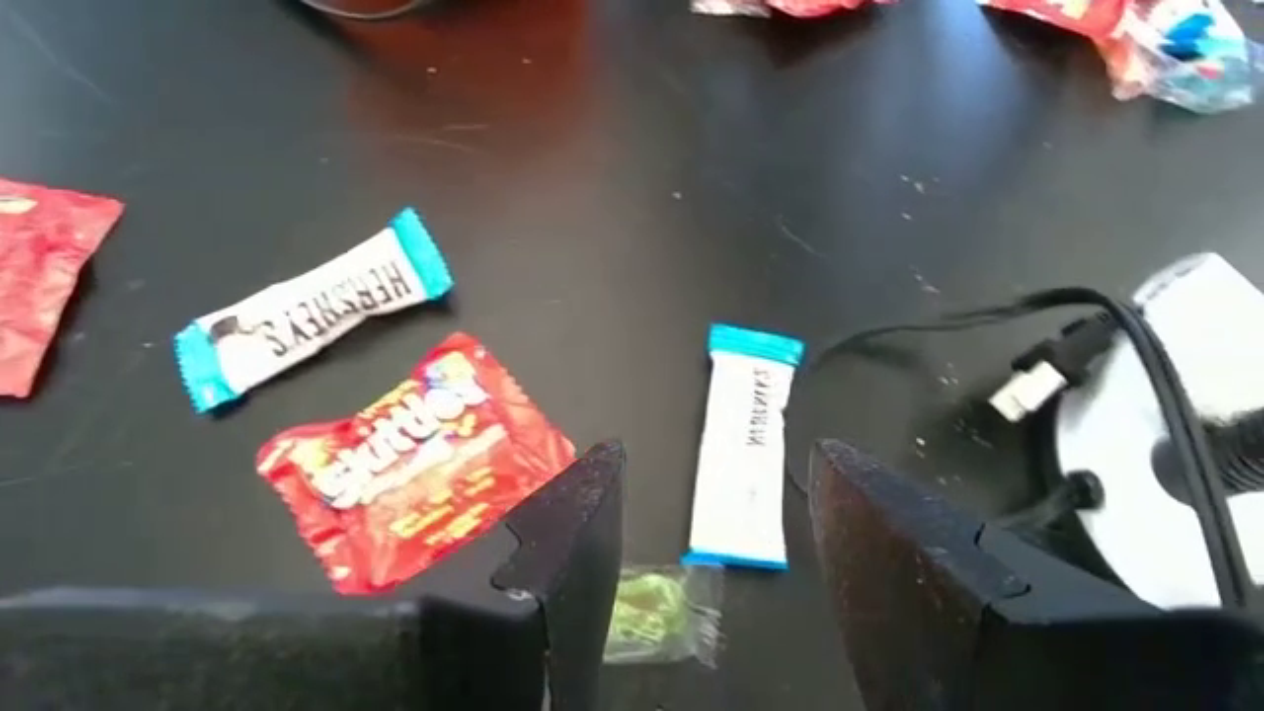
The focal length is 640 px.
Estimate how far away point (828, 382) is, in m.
0.241
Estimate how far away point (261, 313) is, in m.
0.218
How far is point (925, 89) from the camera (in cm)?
31.8
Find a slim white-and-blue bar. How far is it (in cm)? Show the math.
Location: (745, 445)
Endpoints: (734, 566), (760, 333)
Size in the image = sqrt((760 - 734)^2 + (566 - 333)^2) = 234 px
Actual size: about 8.3 cm
Distance from the camera = focal length * actual size / size in the image = 640 * 8.3 / 234 = 22.7 cm
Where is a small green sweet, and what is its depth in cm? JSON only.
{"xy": [662, 611], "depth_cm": 18.5}
